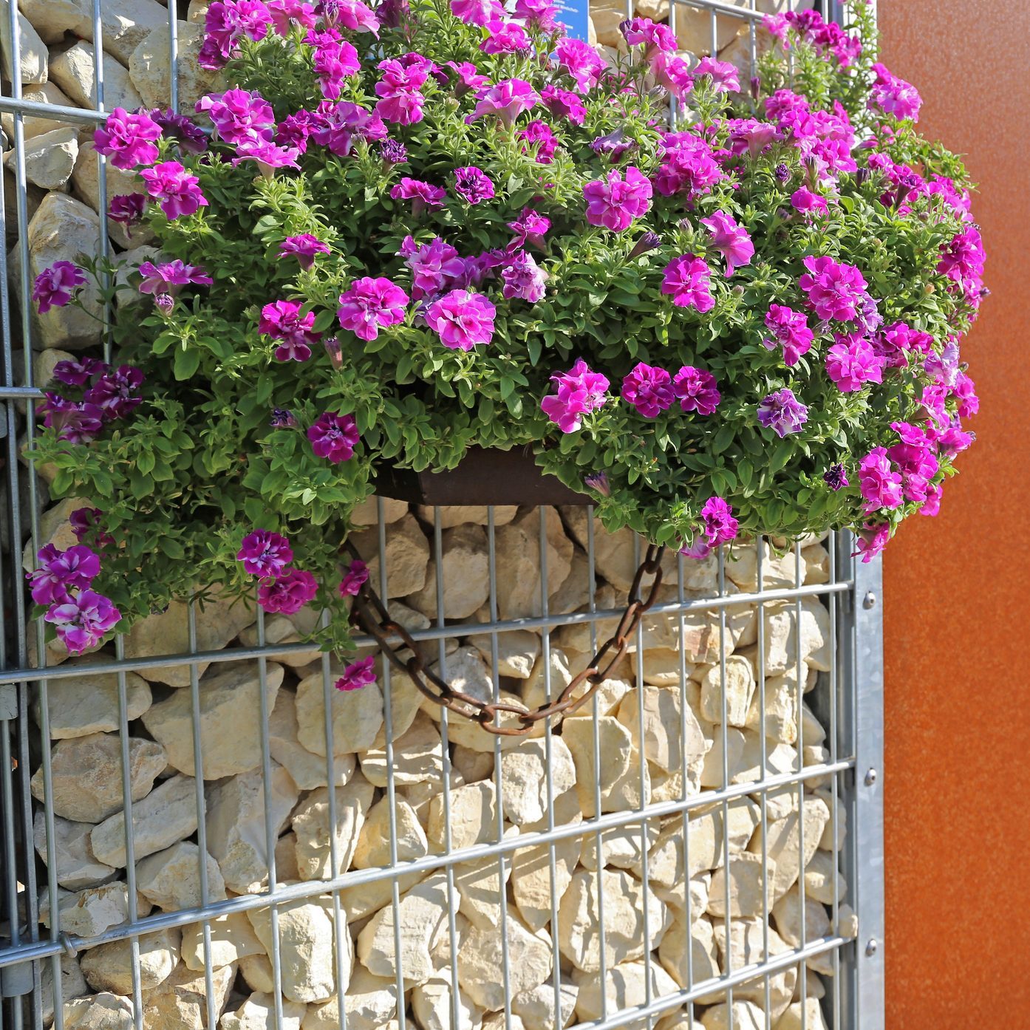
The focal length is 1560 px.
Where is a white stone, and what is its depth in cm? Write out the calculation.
Pixel: (64, 244)
Opposite edges: (58, 193), (68, 349)
Span in pixels = sqrt((68 - 58)^2 + (349 - 193)^2) = 156 px
Actual span: about 13.0 cm
Depth = focal length * actual span / span in pixels = 1560 * 13.0 / 156 = 130.0 cm
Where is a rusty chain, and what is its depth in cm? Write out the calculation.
Pixel: (489, 711)
Opposite edges: (394, 664), (629, 643)
Span in pixels = sqrt((629 - 394)^2 + (664 - 643)^2) = 236 px
Actual span: about 21.5 cm
Depth = focal length * actual span / span in pixels = 1560 * 21.5 / 236 = 142.1 cm
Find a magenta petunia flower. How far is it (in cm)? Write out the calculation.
Pixel: (575, 395)
Opposite edges: (553, 421), (595, 372)
Span in pixels = sqrt((595 - 553)^2 + (421 - 372)^2) = 65 px
Actual span: about 4.9 cm
Depth = focal length * actual span / span in pixels = 1560 * 4.9 / 65 = 117.6 cm
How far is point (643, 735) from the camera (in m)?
1.574
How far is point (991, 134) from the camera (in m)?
1.853
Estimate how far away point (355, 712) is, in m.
1.416
